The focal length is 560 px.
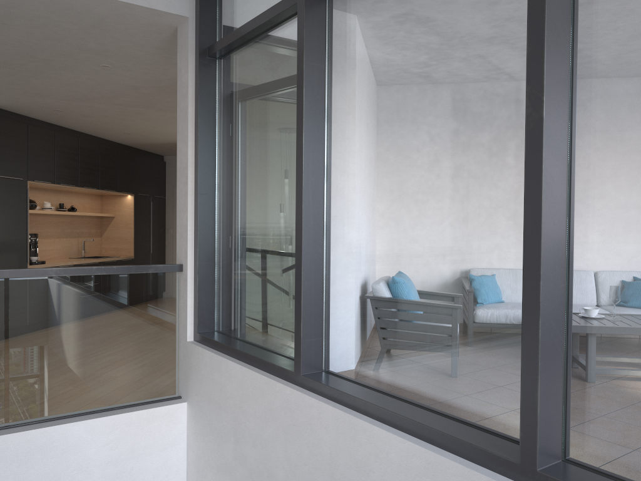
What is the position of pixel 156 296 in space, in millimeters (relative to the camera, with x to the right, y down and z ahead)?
(-1067, 364, 3605)

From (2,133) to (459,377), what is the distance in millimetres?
6322

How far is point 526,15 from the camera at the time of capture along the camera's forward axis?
1754mm

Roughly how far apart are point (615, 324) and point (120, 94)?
17.5ft

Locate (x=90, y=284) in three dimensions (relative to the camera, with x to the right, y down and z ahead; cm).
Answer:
(-140, 27, 337)

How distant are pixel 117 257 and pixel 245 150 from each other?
6.40 m

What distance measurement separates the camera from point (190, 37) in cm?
359

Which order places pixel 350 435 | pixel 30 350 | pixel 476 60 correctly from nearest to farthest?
pixel 476 60
pixel 350 435
pixel 30 350

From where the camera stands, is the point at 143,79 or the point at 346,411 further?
the point at 143,79

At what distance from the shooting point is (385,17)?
230 cm

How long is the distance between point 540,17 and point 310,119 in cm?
122

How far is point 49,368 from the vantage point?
325 cm

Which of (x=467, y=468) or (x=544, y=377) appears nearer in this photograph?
(x=544, y=377)

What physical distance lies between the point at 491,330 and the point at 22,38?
154 inches

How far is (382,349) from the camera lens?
2.31 meters

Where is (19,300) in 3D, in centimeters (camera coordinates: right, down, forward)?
(-171, 34, 315)

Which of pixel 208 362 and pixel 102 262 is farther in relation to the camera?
pixel 102 262

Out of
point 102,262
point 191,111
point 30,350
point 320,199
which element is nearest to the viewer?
point 320,199

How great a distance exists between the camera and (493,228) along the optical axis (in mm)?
1859

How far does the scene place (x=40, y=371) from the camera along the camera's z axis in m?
3.22

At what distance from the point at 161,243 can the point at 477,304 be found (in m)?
9.21

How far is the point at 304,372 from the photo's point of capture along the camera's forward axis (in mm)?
2608

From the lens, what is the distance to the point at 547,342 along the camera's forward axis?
160cm
